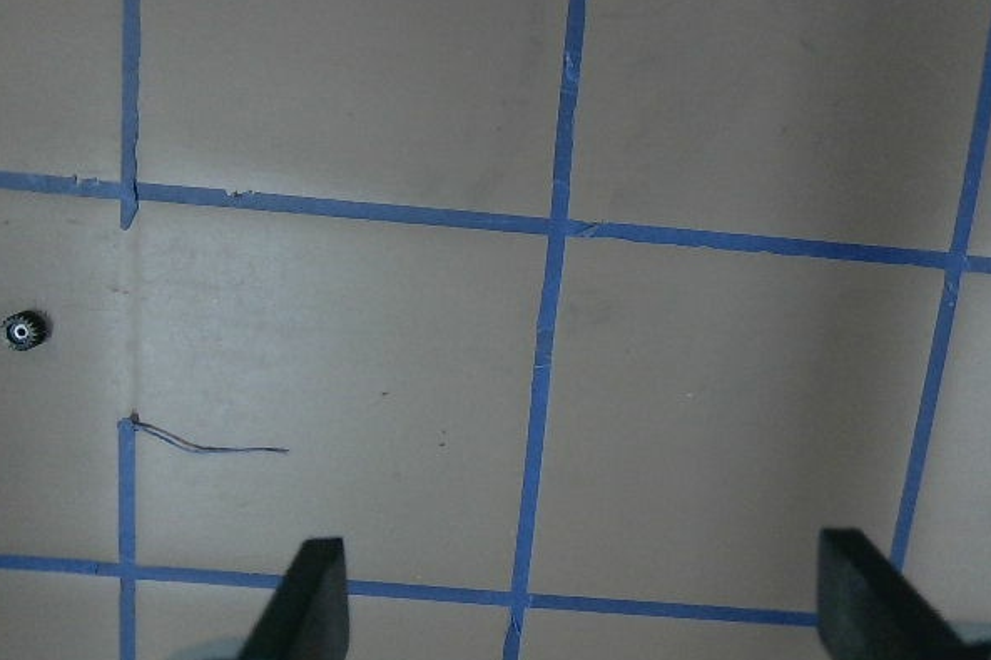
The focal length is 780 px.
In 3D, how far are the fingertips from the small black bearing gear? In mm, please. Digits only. 413
